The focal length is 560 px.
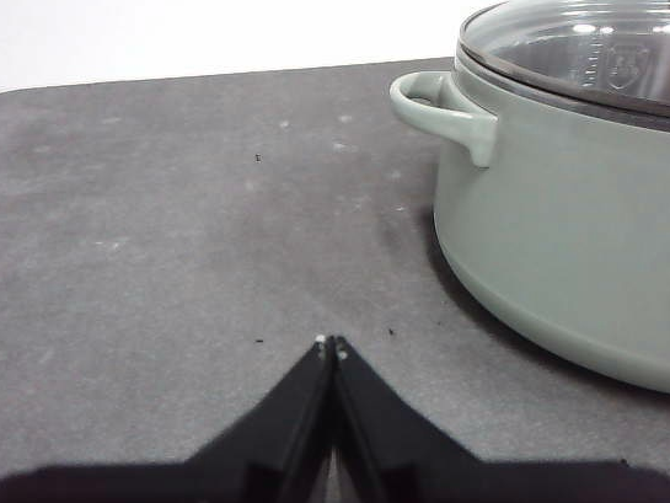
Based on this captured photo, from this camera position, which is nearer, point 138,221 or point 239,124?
point 138,221

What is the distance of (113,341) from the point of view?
31.1 cm

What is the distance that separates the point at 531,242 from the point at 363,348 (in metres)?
0.105

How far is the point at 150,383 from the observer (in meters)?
0.285

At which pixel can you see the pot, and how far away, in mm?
(580, 230), 225 mm

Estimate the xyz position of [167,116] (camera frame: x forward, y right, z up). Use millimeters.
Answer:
(606, -182, 147)

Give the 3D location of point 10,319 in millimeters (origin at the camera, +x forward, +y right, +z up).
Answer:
(331, -192, -40)

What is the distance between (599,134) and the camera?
0.205 meters

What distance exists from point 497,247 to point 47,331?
25.2 centimetres

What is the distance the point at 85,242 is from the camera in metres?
0.398

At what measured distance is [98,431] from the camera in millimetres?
262

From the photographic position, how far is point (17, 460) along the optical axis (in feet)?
0.821

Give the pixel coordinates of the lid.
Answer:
(599, 51)

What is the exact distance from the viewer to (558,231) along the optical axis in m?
0.233

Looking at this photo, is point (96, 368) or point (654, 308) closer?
point (654, 308)

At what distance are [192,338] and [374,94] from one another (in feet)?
1.379

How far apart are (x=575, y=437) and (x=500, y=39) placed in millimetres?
214

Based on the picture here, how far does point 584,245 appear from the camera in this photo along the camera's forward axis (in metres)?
0.226

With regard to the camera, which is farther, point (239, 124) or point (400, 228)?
point (239, 124)
